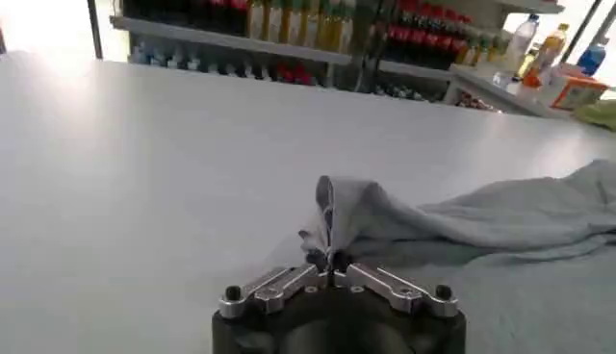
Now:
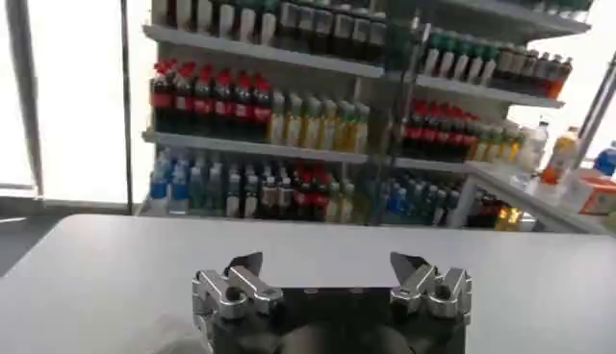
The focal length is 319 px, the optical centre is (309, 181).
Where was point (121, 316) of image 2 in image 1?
[76, 116]
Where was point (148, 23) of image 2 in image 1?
out of view
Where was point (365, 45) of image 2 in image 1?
out of view
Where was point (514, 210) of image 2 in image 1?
hidden
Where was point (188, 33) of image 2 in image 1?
out of view
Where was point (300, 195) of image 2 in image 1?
hidden
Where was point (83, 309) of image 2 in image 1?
[37, 108]
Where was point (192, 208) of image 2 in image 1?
hidden
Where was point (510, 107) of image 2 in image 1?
[507, 16]
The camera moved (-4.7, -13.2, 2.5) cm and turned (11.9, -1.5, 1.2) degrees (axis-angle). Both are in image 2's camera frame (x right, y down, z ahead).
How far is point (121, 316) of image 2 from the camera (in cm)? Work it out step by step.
Same point in image 1: (76, 116)
Lens distortion: small
Without the rotation = (76, 116) rotated by (-11.9, 1.5, -1.2) degrees = (92, 188)
Parallax in y = 188 - 316 = -128 px
Pixels from centre = 188 - 181 = 7 px
Depth = (focal length * move down - pixels from centre * move ahead) / parallax = (319 * (-13.2) - 7 * 2.5) / (-128) = (-4210.8 - 17.5) / (-128) = -4228.3 / (-128) = 33.0 cm
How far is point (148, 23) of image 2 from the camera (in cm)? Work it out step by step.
Same point in image 1: out of view, so can't triangulate
Depth ~ 108.0 cm
